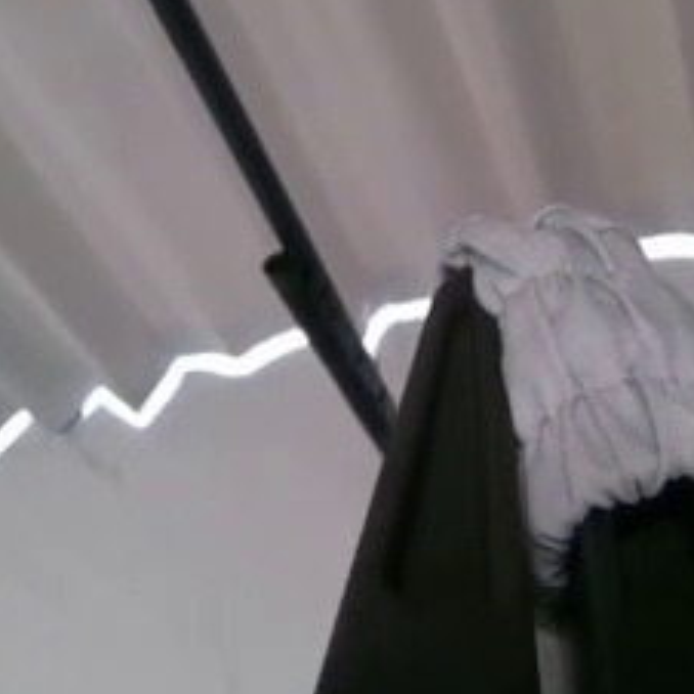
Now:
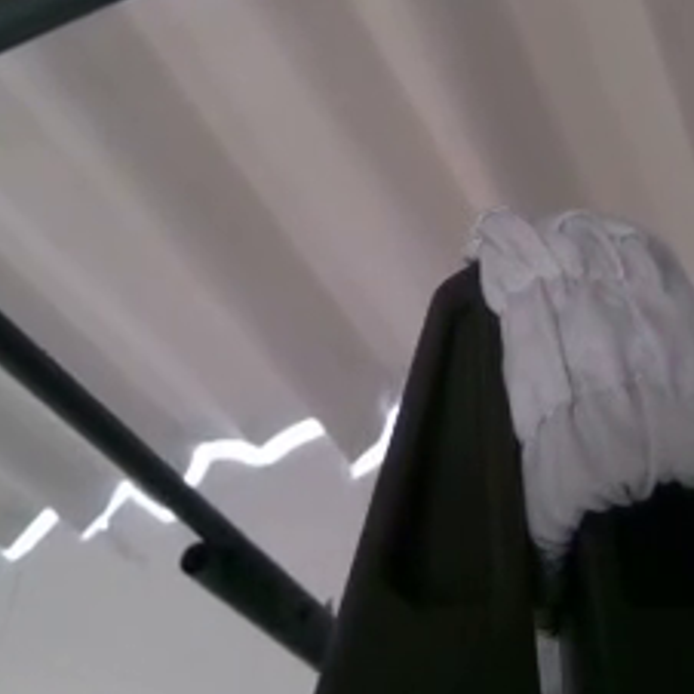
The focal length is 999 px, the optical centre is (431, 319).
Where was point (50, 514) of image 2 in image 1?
[23, 417]
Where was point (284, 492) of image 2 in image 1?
[260, 402]
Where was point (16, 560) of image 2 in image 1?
out of view
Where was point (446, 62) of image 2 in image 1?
out of view
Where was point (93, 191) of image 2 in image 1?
[112, 54]
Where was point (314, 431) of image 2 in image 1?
[296, 342]
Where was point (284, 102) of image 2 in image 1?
out of view
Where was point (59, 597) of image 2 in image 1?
[24, 510]
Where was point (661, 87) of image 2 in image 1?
out of view
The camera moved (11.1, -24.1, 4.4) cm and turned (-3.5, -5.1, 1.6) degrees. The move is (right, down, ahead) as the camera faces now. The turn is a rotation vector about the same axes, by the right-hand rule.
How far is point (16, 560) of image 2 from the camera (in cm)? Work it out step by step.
Match in image 1: out of view, so can't triangulate
Depth: about 178.0 cm
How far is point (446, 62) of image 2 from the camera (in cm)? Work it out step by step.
Match in image 1: out of view, so can't triangulate
Depth: about 113.1 cm
